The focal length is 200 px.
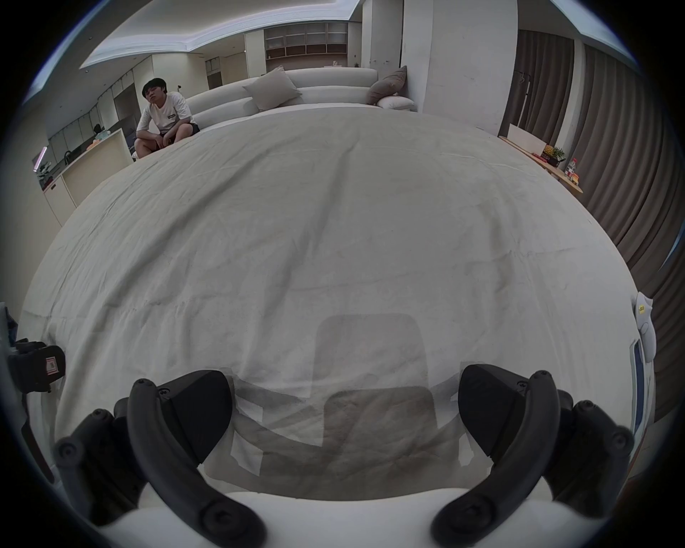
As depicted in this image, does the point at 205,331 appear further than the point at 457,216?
No

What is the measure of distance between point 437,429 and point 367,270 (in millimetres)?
90

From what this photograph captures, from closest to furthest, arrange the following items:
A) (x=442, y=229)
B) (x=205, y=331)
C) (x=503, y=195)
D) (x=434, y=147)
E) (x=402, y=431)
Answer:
(x=402, y=431)
(x=205, y=331)
(x=442, y=229)
(x=503, y=195)
(x=434, y=147)

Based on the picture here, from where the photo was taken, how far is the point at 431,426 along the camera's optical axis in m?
0.066

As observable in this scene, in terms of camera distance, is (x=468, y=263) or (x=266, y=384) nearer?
(x=266, y=384)

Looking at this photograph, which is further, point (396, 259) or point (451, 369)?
point (396, 259)

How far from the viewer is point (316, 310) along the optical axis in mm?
100

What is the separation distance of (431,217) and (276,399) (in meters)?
0.157

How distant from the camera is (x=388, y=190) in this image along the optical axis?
0.550 ft

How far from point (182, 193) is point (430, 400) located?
0.292 metres

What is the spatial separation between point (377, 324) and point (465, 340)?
0.048m

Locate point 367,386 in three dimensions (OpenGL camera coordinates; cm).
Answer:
(1.1, -4.9, -7.9)

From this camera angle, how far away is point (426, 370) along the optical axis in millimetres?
82

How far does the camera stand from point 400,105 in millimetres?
1153

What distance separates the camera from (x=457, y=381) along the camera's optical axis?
0.078 meters

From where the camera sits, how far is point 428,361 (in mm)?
85

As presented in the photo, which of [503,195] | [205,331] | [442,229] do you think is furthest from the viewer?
[503,195]

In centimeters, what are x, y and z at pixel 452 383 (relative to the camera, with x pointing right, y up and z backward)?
(5.2, -5.2, -7.7)

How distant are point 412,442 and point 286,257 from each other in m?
0.117

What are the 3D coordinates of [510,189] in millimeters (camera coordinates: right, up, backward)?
(231, 117, -200)

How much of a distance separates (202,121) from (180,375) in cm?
258.0

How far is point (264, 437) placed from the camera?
0.063 meters

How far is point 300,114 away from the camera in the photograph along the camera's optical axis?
45.9 centimetres
